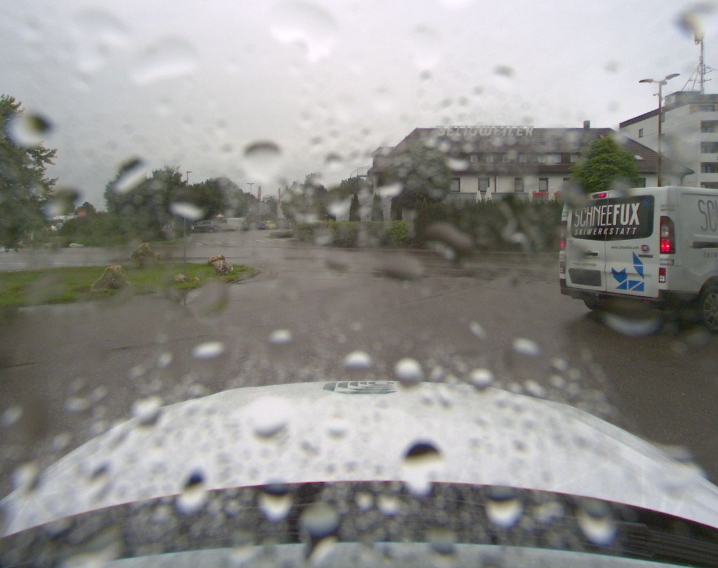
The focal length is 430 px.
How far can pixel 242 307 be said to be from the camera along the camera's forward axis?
7793 mm

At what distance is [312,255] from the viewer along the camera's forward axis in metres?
21.7

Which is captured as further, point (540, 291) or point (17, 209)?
point (17, 209)

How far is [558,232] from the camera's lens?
720cm

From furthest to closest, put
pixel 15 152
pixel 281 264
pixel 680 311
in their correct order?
pixel 281 264 > pixel 15 152 > pixel 680 311

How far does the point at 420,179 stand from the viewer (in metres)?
30.5

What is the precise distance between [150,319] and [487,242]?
21790 millimetres

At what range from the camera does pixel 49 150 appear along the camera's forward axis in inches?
501

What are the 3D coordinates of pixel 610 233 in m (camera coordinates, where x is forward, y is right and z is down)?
(6.18, 3.56, -0.73)

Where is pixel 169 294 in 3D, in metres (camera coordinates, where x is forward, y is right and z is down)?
(9.80, -4.22, 0.20)

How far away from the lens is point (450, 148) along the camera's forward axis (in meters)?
47.2

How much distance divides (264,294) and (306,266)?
693cm

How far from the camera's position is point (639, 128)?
7194cm

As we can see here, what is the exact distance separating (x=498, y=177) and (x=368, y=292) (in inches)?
1623

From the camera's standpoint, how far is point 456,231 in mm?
26071

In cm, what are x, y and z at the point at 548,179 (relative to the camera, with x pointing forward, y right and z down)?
(4611, 2053, -1122)

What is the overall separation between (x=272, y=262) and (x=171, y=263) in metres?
3.93

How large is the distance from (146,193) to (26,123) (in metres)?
22.8

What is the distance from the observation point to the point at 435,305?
803 centimetres

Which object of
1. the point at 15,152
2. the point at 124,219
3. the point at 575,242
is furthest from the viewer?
the point at 124,219

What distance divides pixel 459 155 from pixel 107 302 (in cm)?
4304

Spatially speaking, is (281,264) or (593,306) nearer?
(593,306)

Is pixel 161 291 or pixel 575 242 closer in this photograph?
pixel 575 242
